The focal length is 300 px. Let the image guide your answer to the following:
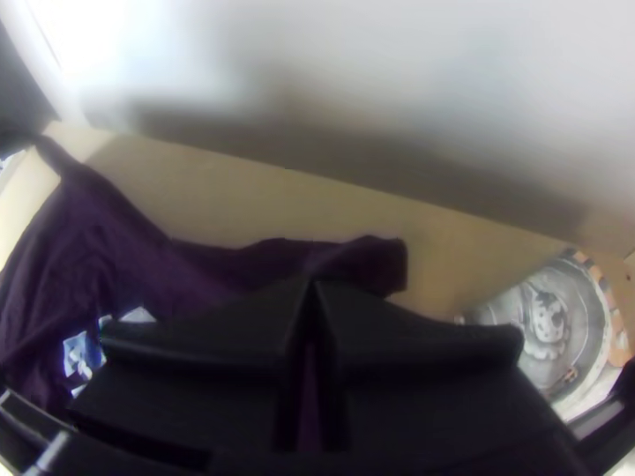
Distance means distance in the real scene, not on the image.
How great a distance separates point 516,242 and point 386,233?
14.1 centimetres

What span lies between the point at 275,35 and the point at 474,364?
479 mm

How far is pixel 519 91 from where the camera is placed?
30.5 centimetres

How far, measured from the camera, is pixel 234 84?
50.5 centimetres

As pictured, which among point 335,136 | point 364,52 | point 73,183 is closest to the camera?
point 73,183

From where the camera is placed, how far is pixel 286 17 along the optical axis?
0.346 meters

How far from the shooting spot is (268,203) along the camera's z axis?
0.323 meters

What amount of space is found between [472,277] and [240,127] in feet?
1.811

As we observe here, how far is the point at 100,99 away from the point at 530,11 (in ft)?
3.778

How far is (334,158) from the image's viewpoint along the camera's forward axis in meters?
0.583

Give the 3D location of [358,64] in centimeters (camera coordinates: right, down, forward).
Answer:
(6.0, -24.7, 38.1)

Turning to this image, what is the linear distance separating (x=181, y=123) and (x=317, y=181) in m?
0.561

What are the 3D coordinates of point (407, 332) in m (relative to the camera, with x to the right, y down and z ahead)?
(0.015, 0.016, 0.049)

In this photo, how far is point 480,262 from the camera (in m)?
0.264

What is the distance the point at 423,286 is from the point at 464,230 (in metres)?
0.074

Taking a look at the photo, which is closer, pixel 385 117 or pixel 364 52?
pixel 364 52

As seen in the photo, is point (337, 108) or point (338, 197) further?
point (337, 108)

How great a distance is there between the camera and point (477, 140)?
0.409 metres

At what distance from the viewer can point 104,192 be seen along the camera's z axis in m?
0.251

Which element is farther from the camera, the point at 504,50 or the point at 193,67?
the point at 193,67

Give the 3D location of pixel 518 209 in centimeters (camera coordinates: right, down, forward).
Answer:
(38.7, -4.4, 49.1)

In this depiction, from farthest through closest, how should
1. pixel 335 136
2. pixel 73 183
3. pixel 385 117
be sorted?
pixel 335 136 > pixel 385 117 > pixel 73 183

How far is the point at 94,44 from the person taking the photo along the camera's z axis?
52.7 cm
